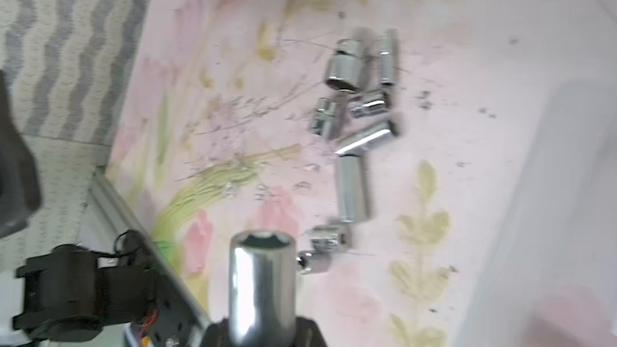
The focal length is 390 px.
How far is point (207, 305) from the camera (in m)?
0.424
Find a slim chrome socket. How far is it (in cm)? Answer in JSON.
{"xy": [380, 133], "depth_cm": 28.5}
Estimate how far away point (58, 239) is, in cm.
72.5
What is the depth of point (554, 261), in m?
0.209
